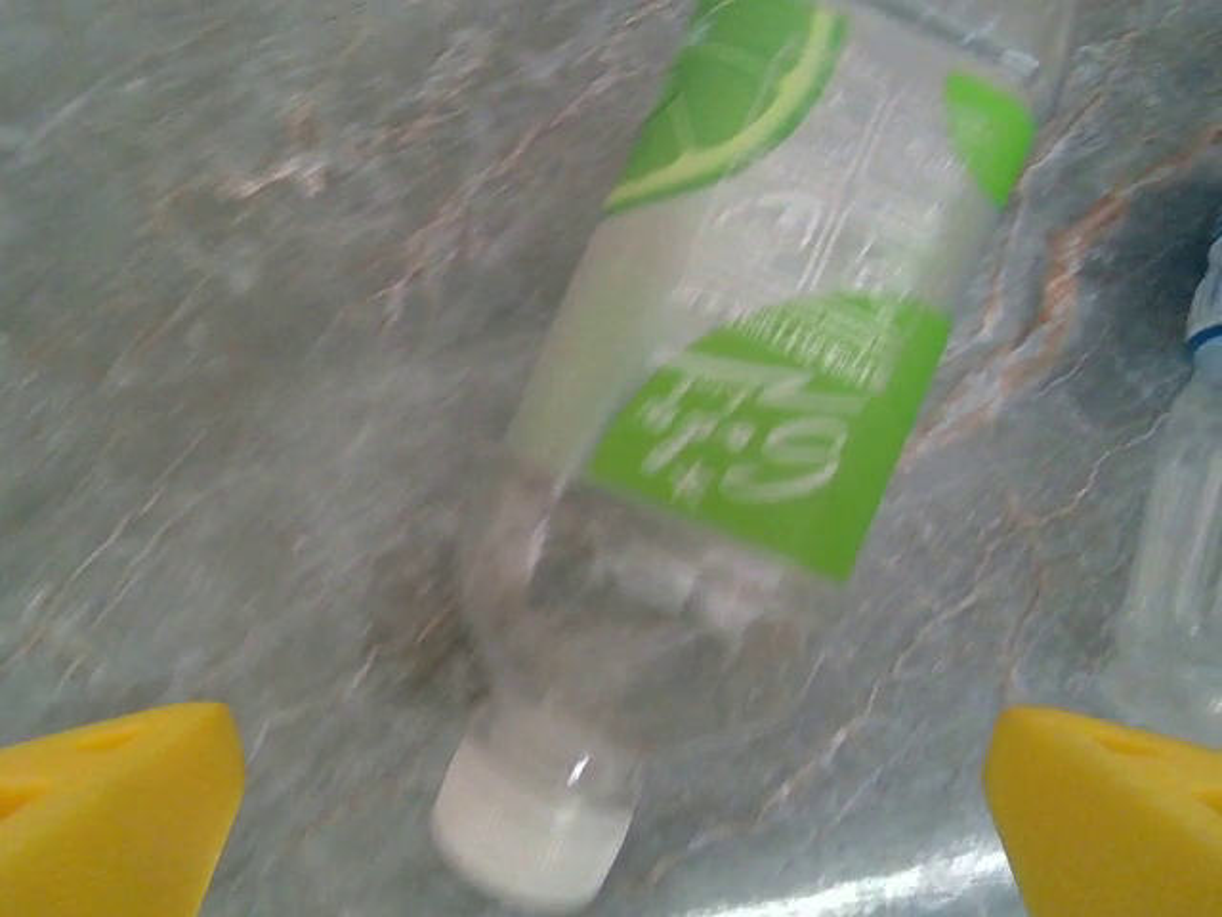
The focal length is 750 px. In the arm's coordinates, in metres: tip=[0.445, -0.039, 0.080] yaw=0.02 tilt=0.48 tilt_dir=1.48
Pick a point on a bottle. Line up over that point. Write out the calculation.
Bottle: at (745, 344)
Going straight down, the gripper lands at: (606, 703)
Error right in the image: about 0.019 m
Error up in the image: about 0.050 m
Image right, in the arm's axes = (cos(yaw), sin(yaw)) = (cos(0.02), sin(0.02)) = (1.000, 0.020)
Image up, in the arm's axes = (-sin(yaw), cos(yaw)) = (-0.020, 1.000)
Move = error right * image right + error up * image up = 0.019 * (1.000, 0.020) + 0.050 * (-0.020, 1.000) = (0.018, 0.050) m
Goal = tip + move = (0.445, -0.039) + (0.018, 0.050) = (0.463, 0.011) m
Length of the move = sqrt(0.018^2 + 0.050^2) = 0.053 m
Lined up to begin with (within 0.02 m)? 0.053 >= 0.02, so no
